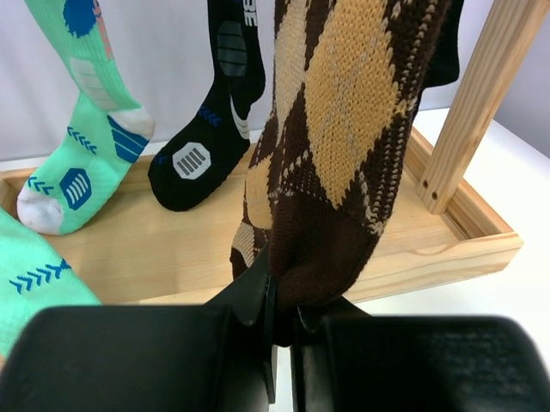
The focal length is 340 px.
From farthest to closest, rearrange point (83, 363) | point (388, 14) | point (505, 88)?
point (505, 88)
point (388, 14)
point (83, 363)

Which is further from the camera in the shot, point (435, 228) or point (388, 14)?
point (435, 228)

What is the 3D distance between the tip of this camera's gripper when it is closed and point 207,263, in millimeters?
242

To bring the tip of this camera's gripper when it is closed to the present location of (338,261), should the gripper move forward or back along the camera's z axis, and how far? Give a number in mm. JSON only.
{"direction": "back", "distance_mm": 67}

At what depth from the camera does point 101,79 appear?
0.299m

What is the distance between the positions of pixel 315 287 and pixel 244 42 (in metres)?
0.331

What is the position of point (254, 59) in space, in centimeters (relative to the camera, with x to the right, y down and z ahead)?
(-2.7, -15.9, 36.2)

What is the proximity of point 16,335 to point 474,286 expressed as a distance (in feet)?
1.394

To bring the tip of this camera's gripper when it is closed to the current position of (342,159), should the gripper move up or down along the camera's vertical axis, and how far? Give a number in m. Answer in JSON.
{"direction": "up", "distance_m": 0.030}

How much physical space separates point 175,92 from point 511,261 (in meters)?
0.522

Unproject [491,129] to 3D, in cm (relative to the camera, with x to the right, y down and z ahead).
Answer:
(38.7, -14.1, 60.5)

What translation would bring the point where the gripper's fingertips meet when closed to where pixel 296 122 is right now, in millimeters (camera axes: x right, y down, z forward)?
(4, -41, -61)

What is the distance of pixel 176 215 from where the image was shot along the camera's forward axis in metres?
0.426

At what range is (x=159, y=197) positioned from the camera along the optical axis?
42.2cm

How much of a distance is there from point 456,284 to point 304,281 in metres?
0.339

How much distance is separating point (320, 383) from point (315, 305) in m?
0.043

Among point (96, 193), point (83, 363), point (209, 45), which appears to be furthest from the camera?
point (209, 45)

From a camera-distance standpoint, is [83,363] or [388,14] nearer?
[83,363]

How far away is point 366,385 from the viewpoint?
0.029 metres

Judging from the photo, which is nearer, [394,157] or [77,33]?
[394,157]

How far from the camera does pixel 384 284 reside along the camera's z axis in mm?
334

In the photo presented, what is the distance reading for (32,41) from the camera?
44.5cm

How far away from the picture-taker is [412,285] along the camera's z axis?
34.8cm

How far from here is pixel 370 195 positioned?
0.238ft

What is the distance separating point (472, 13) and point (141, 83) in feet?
1.864

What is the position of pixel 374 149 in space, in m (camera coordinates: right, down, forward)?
(0.020, -0.012, 0.069)

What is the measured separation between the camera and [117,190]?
0.453 meters
